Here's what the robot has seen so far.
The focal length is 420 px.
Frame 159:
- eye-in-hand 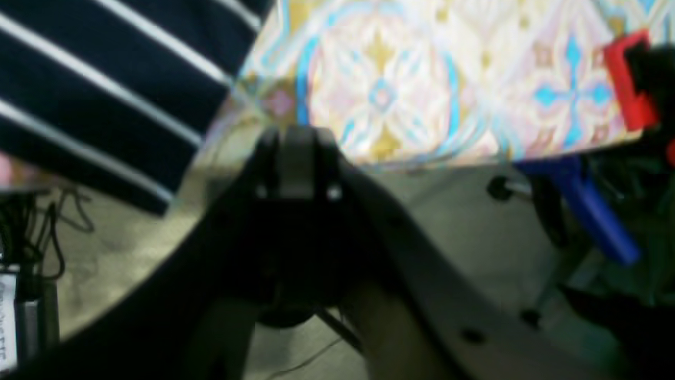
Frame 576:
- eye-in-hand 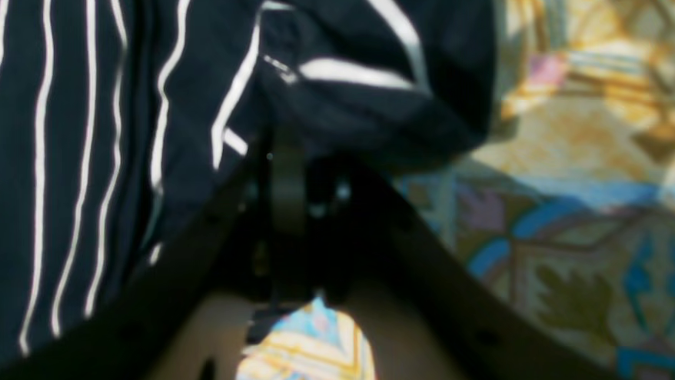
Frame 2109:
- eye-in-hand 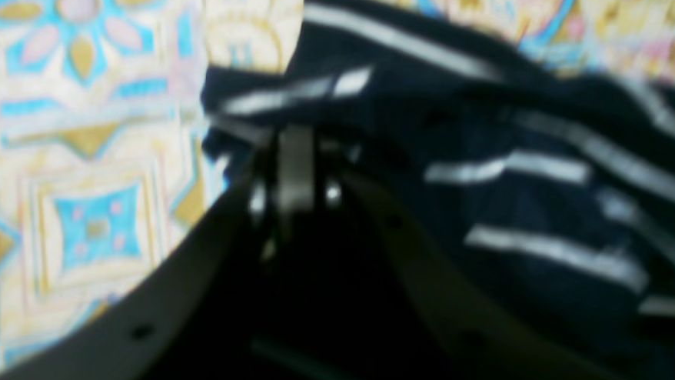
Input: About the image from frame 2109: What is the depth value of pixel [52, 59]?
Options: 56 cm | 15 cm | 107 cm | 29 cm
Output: 15 cm
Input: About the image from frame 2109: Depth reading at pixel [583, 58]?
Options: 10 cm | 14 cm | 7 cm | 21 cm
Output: 21 cm
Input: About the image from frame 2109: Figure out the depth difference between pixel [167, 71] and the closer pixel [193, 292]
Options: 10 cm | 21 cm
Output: 10 cm
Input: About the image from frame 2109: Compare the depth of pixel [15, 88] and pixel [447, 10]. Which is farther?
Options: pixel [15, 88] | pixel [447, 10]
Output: pixel [447, 10]
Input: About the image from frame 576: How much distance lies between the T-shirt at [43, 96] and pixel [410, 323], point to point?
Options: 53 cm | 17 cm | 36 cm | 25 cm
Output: 17 cm
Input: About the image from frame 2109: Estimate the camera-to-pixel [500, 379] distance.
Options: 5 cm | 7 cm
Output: 5 cm
